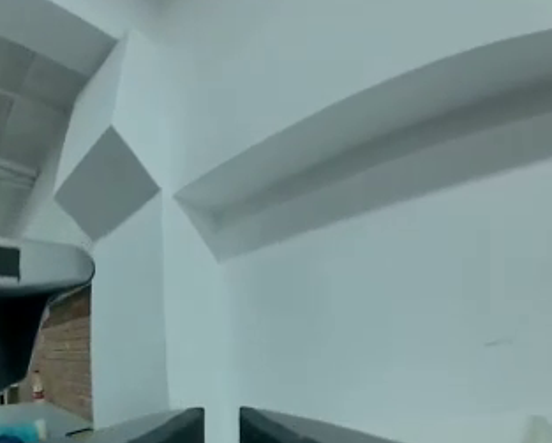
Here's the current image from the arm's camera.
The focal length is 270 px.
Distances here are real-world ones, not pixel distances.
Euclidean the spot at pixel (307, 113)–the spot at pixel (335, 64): 8 cm
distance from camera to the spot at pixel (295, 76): 36 cm
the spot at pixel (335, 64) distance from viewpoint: 34 cm
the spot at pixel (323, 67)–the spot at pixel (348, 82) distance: 4 cm
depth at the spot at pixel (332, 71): 34 cm
